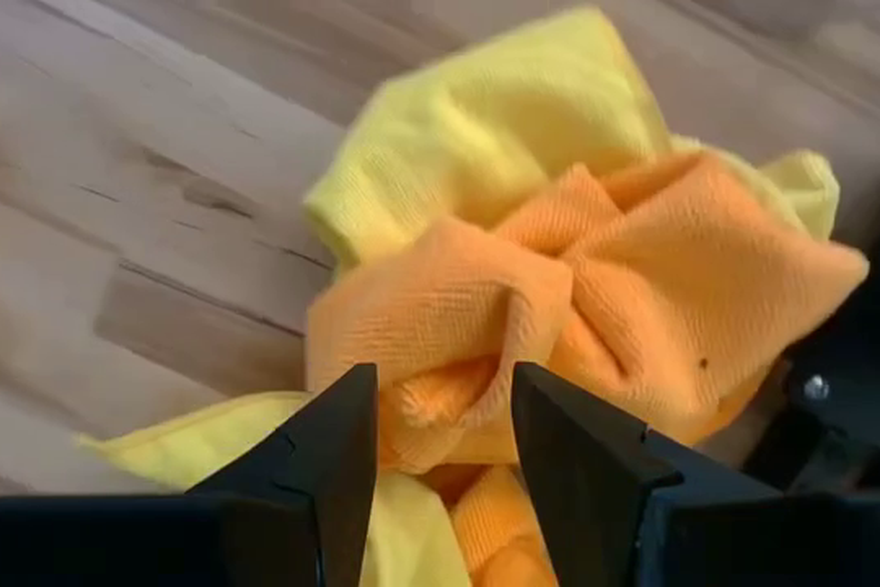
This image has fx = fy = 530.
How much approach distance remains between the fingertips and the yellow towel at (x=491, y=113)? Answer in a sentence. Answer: Along where the gripper points, the separation between its tips and the yellow towel at (x=491, y=113) is 4.2 in.
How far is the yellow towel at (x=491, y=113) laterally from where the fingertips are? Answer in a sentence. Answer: The horizontal offset in the image from the tool tip to the yellow towel at (x=491, y=113) is 0.8 in right.
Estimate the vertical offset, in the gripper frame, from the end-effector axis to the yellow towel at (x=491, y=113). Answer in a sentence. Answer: The end-effector-frame vertical offset from the gripper line to the yellow towel at (x=491, y=113) comes out to 2.0 in up.
